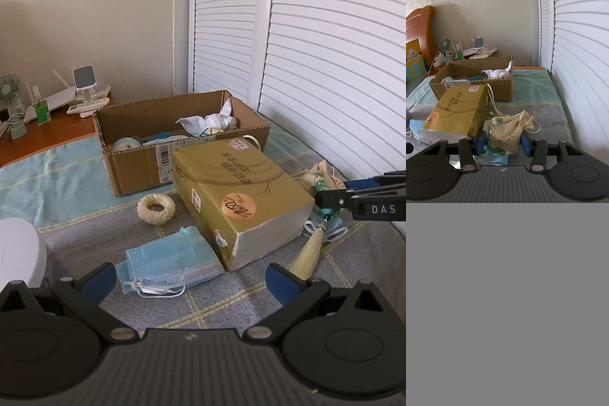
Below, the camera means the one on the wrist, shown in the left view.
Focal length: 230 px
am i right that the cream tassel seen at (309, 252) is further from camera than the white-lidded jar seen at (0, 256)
Yep.
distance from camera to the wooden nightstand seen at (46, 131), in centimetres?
About 54.2 cm.
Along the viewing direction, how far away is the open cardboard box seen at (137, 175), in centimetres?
About 26.6 cm.
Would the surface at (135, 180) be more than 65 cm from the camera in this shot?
Nope.
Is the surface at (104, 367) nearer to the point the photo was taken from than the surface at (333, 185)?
Yep.
